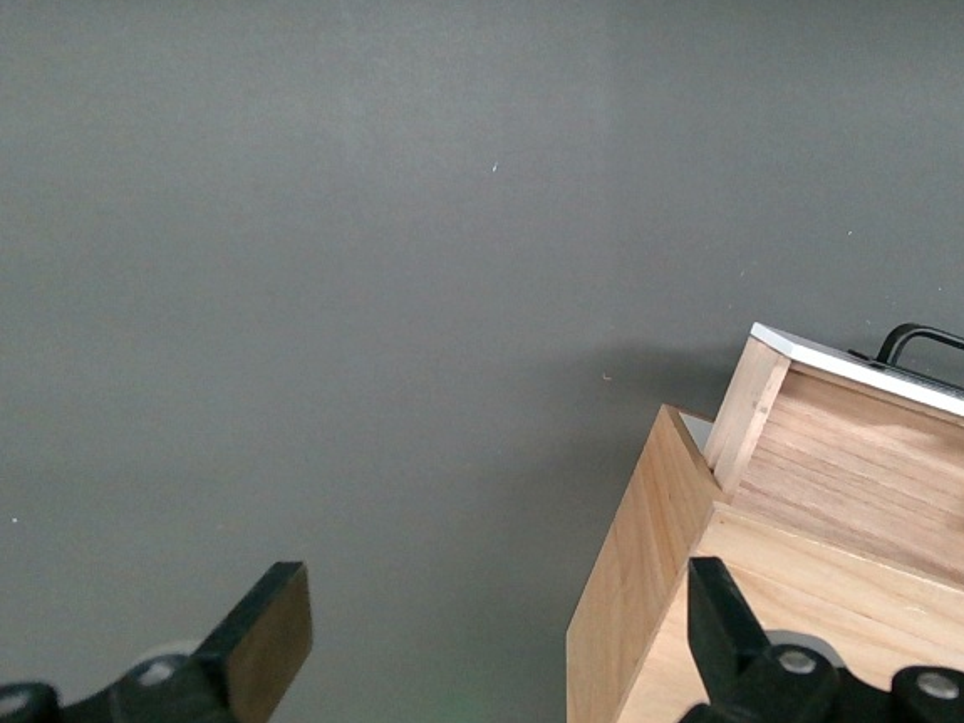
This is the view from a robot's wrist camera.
Determine whether the box at pixel (637, 619) is within 20 cm of the end-effector fingertips. Format: JSON
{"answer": false}

